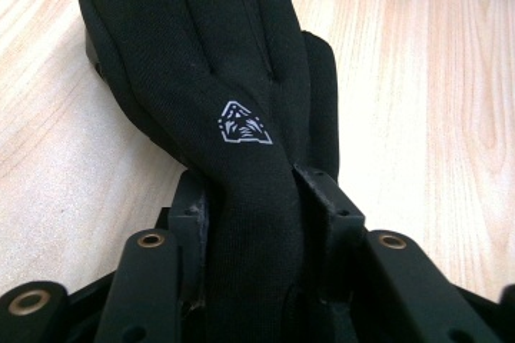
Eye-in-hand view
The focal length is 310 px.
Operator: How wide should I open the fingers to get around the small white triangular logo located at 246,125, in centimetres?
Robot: 1.2 centimetres.
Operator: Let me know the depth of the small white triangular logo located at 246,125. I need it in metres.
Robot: 0.088 metres.
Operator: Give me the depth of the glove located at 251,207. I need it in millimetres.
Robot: 80 millimetres.
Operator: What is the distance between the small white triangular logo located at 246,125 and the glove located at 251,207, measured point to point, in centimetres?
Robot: 2.4 centimetres.
